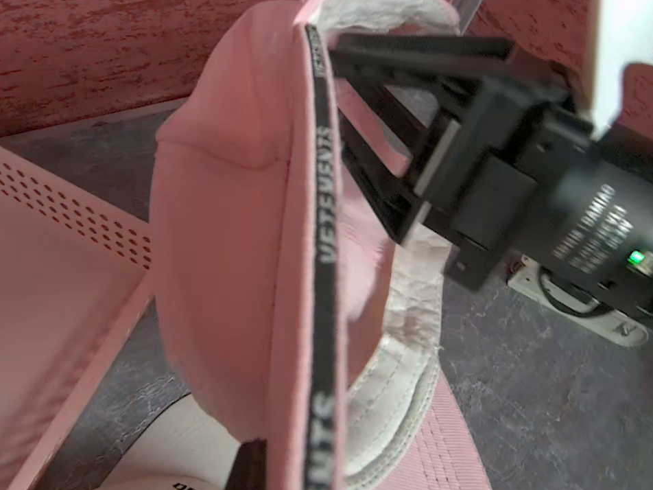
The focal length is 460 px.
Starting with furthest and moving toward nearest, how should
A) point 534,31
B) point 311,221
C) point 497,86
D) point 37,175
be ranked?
point 534,31 > point 37,175 > point 497,86 > point 311,221

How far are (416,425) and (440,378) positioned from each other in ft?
0.098

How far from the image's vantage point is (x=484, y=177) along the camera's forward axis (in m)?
0.152

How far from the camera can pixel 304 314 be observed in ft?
0.227

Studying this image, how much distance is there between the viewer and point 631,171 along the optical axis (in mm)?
162

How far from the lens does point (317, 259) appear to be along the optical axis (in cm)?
7.4

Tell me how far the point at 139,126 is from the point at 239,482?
1.764 ft

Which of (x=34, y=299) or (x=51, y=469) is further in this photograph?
(x=34, y=299)

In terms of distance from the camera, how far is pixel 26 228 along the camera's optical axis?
0.433 metres

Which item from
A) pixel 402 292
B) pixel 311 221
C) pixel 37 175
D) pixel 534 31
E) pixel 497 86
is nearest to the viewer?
pixel 311 221

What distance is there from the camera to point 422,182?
163mm

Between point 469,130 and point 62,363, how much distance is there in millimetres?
388

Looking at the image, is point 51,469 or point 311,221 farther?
point 51,469

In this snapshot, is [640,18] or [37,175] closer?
[640,18]

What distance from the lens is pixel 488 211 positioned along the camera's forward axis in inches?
6.17

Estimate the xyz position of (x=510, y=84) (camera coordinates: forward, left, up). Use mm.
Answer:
(142, -55, 46)

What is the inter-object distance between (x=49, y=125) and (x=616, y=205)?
1.911 feet

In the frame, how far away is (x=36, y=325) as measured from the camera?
39.7cm

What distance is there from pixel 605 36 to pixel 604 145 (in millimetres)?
35

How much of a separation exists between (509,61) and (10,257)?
452 mm

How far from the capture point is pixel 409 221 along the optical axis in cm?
16.9

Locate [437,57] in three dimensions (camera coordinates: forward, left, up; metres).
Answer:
(0.151, -0.036, 0.058)

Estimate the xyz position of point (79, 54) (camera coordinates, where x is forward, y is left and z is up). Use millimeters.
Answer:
(475, 276, 199)
